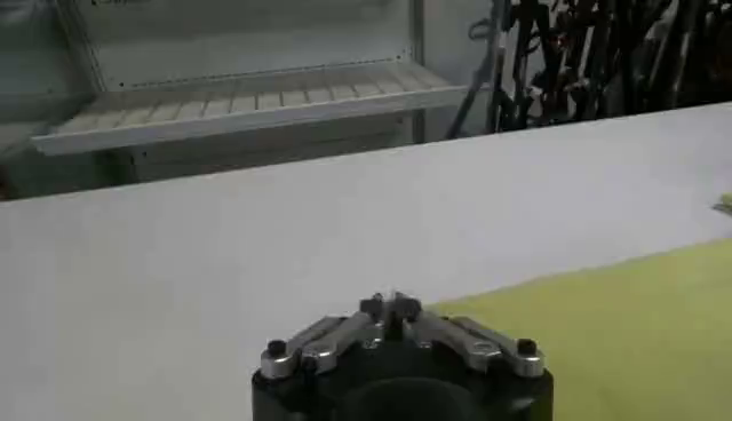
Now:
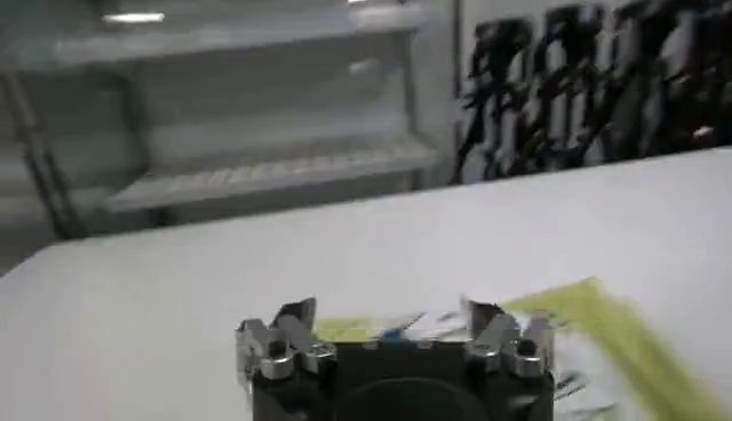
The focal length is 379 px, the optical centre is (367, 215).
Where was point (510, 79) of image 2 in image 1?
[549, 0]
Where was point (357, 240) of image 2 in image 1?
[450, 206]
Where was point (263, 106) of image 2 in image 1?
[240, 23]
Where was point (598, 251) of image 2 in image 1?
out of view
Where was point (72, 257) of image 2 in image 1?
out of view
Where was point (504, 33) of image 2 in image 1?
out of view
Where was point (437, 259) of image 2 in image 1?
[594, 238]
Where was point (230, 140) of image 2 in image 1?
[199, 65]
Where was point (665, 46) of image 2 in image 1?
out of view
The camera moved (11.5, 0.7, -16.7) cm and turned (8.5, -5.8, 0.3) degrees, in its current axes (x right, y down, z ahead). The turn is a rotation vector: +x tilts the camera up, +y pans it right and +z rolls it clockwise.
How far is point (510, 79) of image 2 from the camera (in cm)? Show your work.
Match in image 1: (549, 0)
Lens distortion: small
Without the rotation = (549, 0) rotated by (-8.5, 5.8, -0.3) degrees = (583, 59)
Shift in x = 583 - 510 = 73 px
Pixels from centre = 583 - 367 = 216 px
Depth = (focal length * move right - pixels from centre * move ahead) / shift = (379 * 11.5 - 216 * (-16.7)) / 73 = (4358.5 - (-3607.2)) / 73 = 7965.7 / 73 = 109.1 cm
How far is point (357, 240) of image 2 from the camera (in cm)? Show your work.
Match in image 1: (450, 206)
Lens distortion: small
Without the rotation = (450, 206) rotated by (-8.5, 5.8, -0.3) degrees = (492, 263)
Shift in x = 492 - 357 = 135 px
Pixels from centre = 492 - 367 = 125 px
Depth = (focal length * move right - pixels from centre * move ahead) / shift = (379 * 11.5 - 125 * (-16.7)) / 135 = (4358.5 - (-2087.5)) / 135 = 6446 / 135 = 47.7 cm
